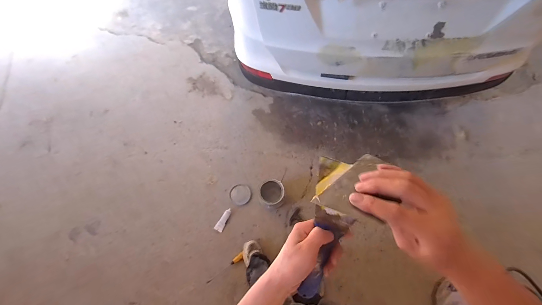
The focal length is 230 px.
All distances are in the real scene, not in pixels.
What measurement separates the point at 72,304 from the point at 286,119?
1.817 meters

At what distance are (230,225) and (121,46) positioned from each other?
2.155m

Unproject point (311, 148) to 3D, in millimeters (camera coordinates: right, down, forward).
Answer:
(294, -31, 1694)

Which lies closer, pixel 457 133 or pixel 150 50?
pixel 457 133

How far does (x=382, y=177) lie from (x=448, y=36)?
1130 millimetres

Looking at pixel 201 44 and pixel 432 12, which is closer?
pixel 432 12

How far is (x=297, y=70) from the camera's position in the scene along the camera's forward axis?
51.11 inches

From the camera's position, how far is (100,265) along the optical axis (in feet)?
4.705

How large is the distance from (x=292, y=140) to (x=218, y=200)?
695 mm

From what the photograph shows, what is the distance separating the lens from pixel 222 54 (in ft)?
7.117

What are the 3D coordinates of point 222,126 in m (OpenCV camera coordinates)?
(-0.382, -0.206, 1.838)

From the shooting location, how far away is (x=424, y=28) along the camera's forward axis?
100.3cm

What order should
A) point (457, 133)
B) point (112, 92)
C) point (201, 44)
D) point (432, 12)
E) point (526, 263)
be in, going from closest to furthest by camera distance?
point (432, 12)
point (526, 263)
point (457, 133)
point (112, 92)
point (201, 44)

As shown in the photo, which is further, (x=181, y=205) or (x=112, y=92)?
(x=112, y=92)

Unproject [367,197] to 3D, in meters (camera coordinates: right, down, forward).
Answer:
(0.105, 0.049, 0.252)

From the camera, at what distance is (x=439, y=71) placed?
1.176 meters

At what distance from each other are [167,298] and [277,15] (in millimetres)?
1652

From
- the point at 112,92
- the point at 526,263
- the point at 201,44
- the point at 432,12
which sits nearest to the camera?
the point at 432,12

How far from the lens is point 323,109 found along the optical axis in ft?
6.164

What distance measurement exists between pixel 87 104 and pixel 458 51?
101.61 inches

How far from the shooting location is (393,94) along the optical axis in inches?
53.04

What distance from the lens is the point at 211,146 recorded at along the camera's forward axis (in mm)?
1742

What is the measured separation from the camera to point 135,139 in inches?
71.87
